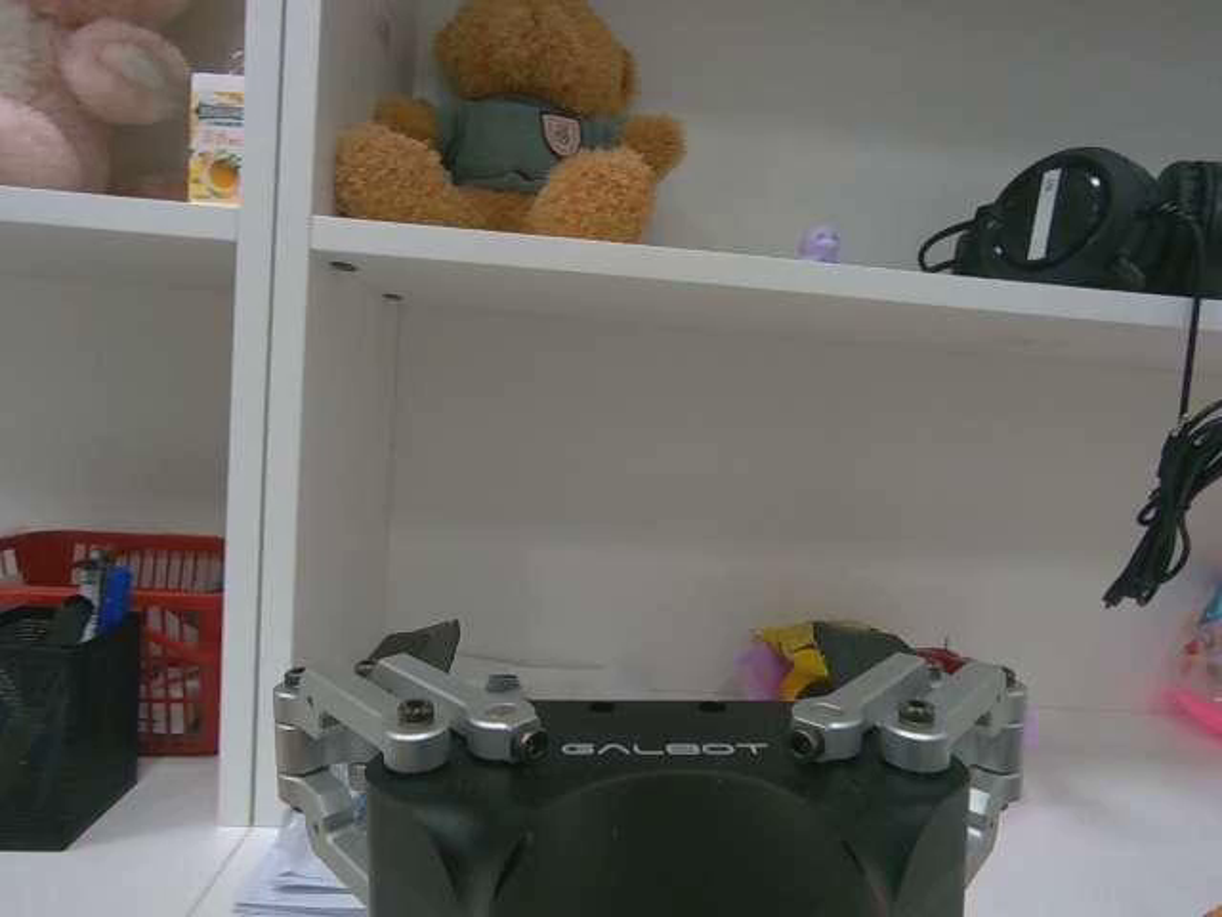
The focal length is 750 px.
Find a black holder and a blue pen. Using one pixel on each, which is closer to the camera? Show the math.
Black holder: at (67, 736), depth ≈ 38.5 cm
Blue pen: at (111, 589), depth ≈ 42.4 cm
Comparison: 38.5 < 42.4
Closer to the camera: black holder
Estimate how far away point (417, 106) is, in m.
0.526
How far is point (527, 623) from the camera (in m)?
0.665
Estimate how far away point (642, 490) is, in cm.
66.1
